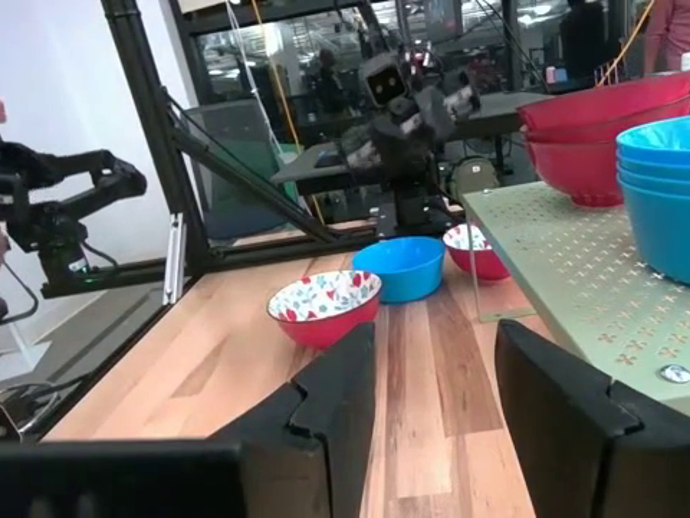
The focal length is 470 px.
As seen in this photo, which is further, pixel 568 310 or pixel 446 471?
pixel 446 471

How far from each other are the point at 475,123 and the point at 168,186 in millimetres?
780

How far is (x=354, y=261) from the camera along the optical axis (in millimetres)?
611

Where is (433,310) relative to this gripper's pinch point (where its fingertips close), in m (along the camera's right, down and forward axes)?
(0.080, 0.039, 0.417)

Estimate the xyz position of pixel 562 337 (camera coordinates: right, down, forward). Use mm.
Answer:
(93, 34, 190)

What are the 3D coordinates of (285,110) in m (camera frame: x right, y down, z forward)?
(-0.460, -1.183, 3.759)

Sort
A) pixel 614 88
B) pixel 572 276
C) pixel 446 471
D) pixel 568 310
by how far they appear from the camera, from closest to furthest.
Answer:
1. pixel 568 310
2. pixel 572 276
3. pixel 614 88
4. pixel 446 471

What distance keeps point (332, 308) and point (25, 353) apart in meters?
3.47

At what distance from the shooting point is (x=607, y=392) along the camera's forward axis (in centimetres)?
6.5

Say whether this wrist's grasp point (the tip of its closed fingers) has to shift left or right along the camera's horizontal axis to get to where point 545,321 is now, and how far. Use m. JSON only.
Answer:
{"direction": "right", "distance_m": 0.072}

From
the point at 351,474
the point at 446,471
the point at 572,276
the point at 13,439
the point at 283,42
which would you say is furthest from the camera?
the point at 283,42

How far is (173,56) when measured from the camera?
144.56 inches

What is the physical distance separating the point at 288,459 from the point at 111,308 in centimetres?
412.0

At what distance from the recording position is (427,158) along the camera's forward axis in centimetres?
69.2

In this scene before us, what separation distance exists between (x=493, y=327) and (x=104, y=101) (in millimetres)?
3577

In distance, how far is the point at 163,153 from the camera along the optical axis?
759 mm

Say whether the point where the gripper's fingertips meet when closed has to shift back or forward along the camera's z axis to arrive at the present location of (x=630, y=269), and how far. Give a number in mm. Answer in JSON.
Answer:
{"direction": "forward", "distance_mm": 116}

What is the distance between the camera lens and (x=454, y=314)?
1.646 ft

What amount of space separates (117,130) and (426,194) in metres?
3.27

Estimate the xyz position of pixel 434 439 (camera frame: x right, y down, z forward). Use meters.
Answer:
(0.066, 0.132, 0.334)

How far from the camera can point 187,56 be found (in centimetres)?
379.0

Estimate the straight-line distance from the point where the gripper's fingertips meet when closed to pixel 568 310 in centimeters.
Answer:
12.2

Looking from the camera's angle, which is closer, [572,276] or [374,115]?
[572,276]

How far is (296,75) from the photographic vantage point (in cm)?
364.8

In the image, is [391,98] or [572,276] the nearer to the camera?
[572,276]

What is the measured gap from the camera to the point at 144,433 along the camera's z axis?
42.7cm

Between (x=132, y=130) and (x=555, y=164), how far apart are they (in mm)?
3693
